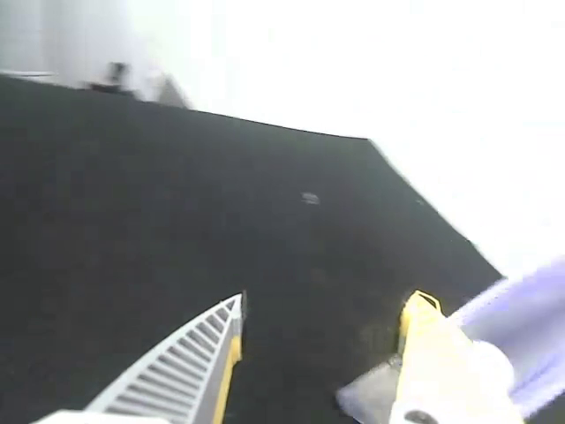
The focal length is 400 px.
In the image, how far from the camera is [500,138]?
650 mm

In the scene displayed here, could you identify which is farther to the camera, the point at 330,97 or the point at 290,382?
the point at 330,97

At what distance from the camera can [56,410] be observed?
0.214 metres

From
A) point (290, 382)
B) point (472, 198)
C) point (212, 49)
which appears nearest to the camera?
point (290, 382)

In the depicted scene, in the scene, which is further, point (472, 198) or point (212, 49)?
point (212, 49)

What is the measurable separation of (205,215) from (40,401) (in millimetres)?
202

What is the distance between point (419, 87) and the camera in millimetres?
752

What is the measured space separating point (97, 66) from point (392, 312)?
5.551 ft

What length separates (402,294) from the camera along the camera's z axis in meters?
0.434

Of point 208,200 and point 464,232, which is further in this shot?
point 464,232

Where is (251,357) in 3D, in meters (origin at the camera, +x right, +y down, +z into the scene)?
(-0.016, 0.109, 0.292)

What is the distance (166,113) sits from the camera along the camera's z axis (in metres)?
0.477

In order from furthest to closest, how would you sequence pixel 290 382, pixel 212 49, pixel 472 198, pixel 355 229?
pixel 212 49
pixel 472 198
pixel 355 229
pixel 290 382

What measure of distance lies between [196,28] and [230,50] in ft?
0.747

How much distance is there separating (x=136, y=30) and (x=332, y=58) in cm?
108.0

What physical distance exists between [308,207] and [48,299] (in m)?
0.294

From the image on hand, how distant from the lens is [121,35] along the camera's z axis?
5.392 ft

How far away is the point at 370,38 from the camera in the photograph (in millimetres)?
833

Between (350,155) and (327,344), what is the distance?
37.7 centimetres

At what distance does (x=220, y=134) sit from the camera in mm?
500

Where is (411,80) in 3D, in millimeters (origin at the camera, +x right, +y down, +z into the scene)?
(263, -239, 764)

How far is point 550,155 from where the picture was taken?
60.0 centimetres

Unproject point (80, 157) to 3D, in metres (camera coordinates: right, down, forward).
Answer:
(-0.172, -0.044, 0.360)
